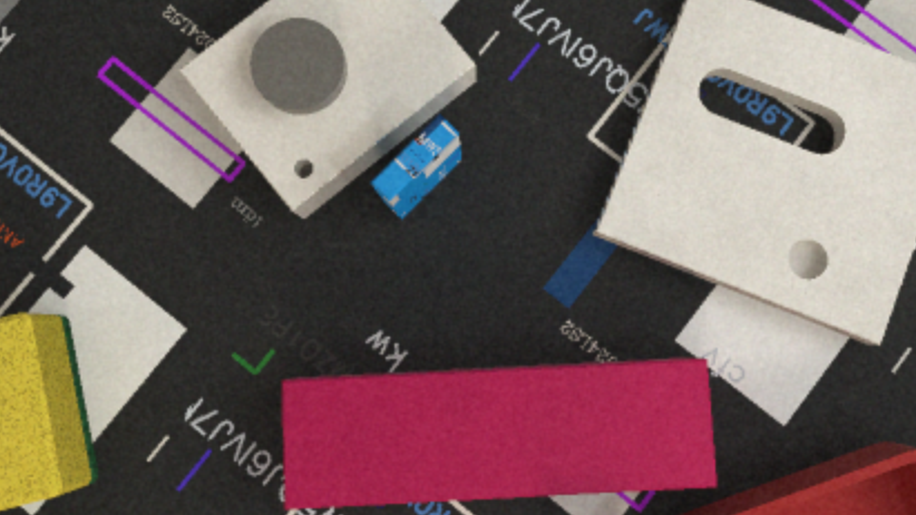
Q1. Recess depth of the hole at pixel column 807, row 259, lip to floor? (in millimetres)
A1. 6

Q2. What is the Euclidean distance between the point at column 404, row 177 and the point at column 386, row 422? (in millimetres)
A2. 82

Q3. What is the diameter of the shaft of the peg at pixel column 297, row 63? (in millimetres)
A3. 32

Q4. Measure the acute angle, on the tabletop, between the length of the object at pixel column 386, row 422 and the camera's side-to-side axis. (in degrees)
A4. 3

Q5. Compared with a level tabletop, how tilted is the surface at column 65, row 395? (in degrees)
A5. 89

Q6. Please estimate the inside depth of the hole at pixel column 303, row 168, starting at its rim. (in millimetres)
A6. 11

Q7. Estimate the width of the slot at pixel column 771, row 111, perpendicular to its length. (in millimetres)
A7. 18

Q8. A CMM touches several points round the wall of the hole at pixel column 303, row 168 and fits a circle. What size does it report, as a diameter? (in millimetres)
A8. 7

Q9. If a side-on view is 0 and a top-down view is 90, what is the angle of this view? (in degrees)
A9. 85

